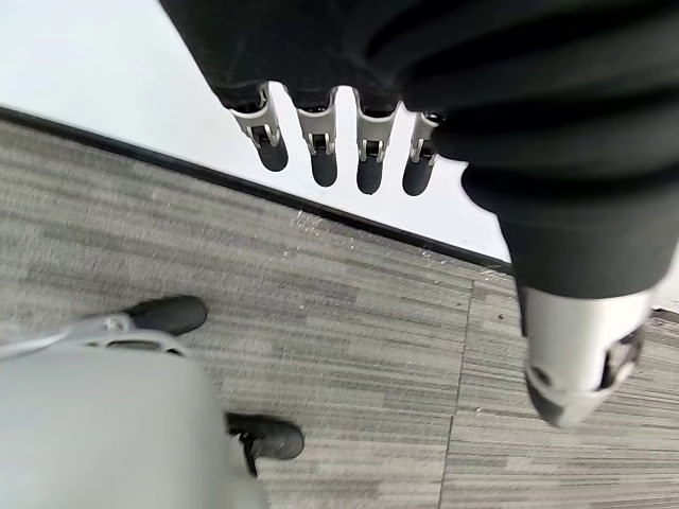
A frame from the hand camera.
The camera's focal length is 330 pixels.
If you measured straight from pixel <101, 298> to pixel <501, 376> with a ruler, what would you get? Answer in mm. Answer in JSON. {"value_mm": 723}
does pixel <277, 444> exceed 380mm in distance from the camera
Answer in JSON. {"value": true}
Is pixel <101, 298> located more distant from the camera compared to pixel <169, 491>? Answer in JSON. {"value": true}
